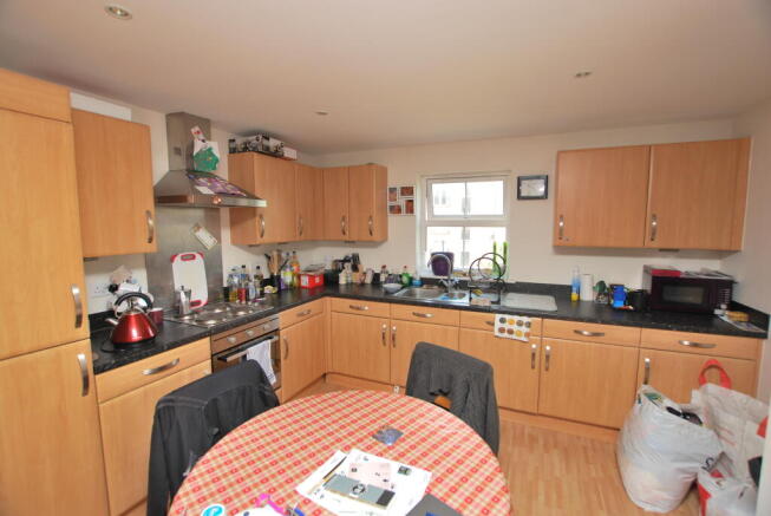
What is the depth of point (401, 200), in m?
3.246
